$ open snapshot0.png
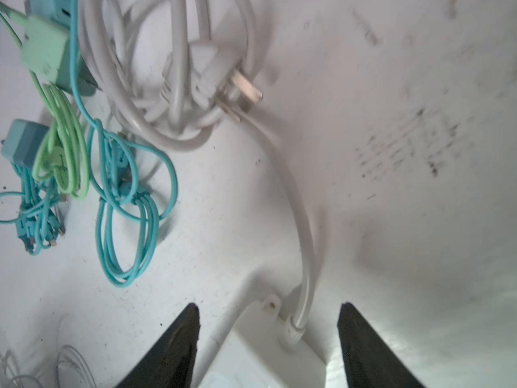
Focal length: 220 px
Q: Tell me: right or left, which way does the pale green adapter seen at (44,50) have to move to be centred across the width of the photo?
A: Right
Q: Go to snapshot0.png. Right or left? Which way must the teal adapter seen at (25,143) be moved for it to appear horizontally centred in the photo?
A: Right
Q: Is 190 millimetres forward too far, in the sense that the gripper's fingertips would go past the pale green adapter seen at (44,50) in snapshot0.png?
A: Yes
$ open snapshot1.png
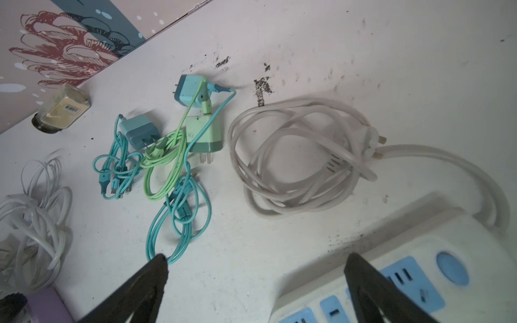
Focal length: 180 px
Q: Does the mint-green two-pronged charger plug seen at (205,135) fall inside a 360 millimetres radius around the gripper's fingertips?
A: Yes
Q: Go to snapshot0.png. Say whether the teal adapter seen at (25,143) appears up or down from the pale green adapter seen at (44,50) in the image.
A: Down
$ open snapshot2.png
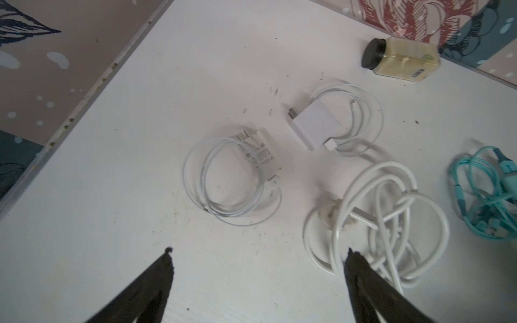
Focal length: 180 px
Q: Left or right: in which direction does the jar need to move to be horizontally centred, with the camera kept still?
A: Left
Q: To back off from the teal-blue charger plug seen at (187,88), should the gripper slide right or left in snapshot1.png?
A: Right
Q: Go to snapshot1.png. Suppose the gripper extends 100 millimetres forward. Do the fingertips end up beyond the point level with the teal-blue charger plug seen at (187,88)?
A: No
